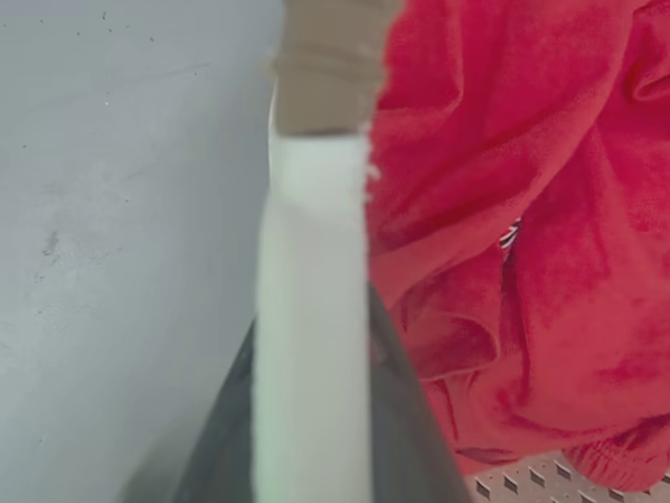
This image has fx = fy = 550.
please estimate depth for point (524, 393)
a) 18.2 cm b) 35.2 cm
a) 18.2 cm
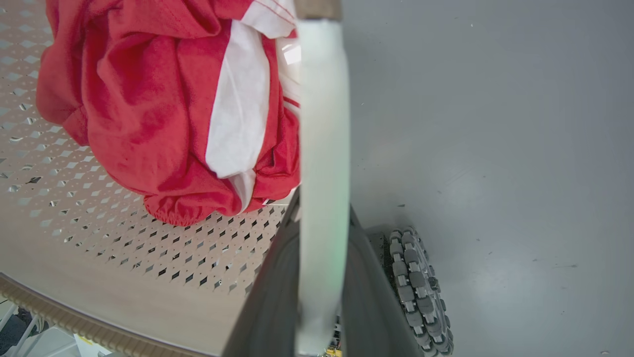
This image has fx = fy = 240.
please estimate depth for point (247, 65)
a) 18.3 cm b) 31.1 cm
a) 18.3 cm
